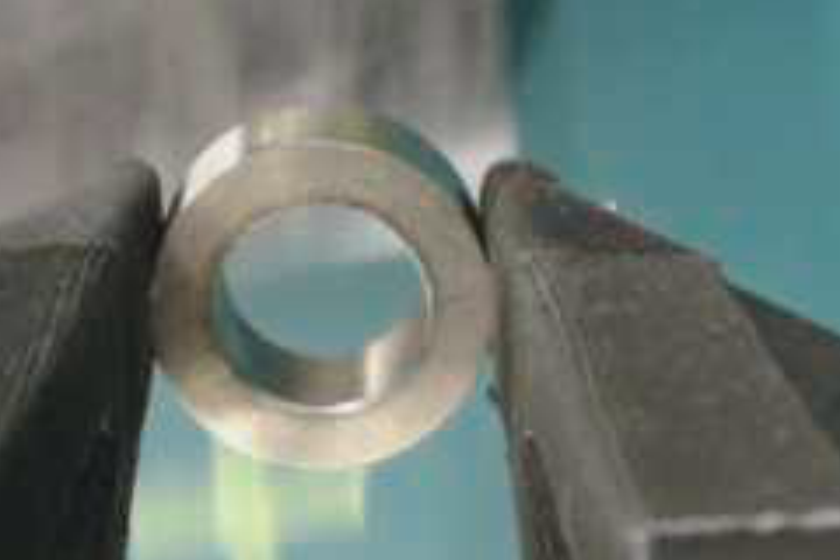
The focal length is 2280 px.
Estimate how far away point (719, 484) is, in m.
0.096
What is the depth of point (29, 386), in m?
0.111
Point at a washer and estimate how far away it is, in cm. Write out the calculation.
Position in the image: (281, 404)
Endpoints: (325, 110), (325, 467)
Span in pixels = 467 - 110 = 357 px
Actual span ≈ 2.5 cm
Depth = focal length × actual span / span in pixels = 2280 × 2.5 / 357 = 16.0 cm
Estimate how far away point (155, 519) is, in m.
0.255
